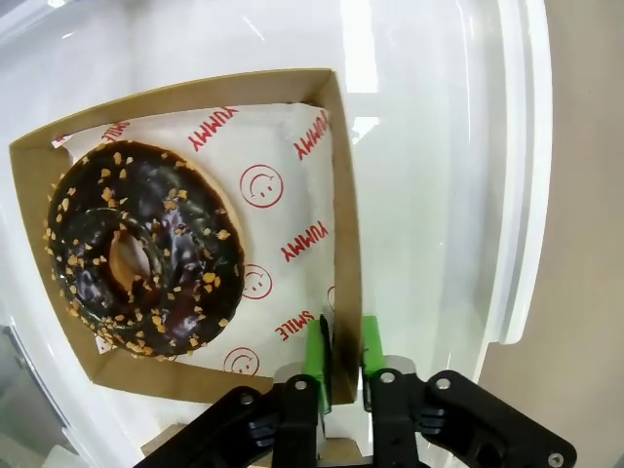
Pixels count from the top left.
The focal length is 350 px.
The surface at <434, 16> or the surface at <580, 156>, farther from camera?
The surface at <580, 156>
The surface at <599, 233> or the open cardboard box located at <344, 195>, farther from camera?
The surface at <599, 233>
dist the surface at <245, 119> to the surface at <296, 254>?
5.9 centimetres
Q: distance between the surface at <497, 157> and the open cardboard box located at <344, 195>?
7.2 centimetres
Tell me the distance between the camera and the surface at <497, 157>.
13.6 centimetres
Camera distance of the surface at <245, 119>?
13.0 centimetres
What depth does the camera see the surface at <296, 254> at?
14.9 centimetres
